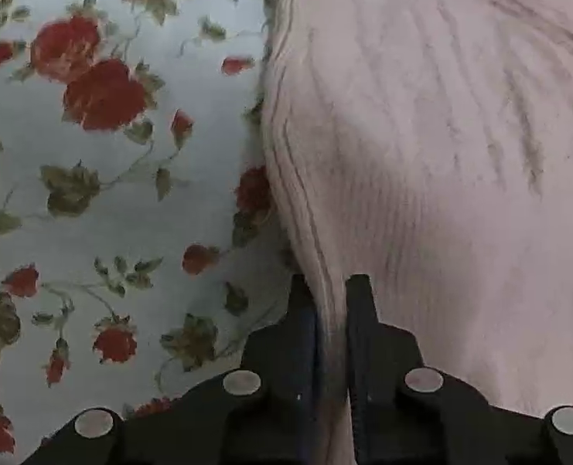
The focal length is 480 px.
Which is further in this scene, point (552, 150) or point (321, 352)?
point (552, 150)

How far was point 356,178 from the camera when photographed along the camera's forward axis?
0.14m

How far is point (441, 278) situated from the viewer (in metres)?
0.14

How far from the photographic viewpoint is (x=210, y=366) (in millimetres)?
118

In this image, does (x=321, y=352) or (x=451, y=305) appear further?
(x=451, y=305)

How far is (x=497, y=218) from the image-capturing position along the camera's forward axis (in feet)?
0.52

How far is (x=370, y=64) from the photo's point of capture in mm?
158

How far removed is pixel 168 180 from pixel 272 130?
3.2cm

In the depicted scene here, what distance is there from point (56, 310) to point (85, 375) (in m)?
0.02

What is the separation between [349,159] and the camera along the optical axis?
0.14m

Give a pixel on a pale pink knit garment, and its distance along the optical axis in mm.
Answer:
(473, 134), 168 mm

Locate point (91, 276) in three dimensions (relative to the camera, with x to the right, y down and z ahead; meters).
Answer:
(-0.049, 0.012, 0.112)

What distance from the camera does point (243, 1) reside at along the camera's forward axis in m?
0.15

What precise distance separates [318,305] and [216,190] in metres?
0.04

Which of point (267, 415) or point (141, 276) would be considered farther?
point (141, 276)

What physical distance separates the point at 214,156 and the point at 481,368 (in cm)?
10.3

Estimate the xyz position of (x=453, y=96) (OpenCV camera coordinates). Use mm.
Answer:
(66, -53, 174)

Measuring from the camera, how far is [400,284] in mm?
132
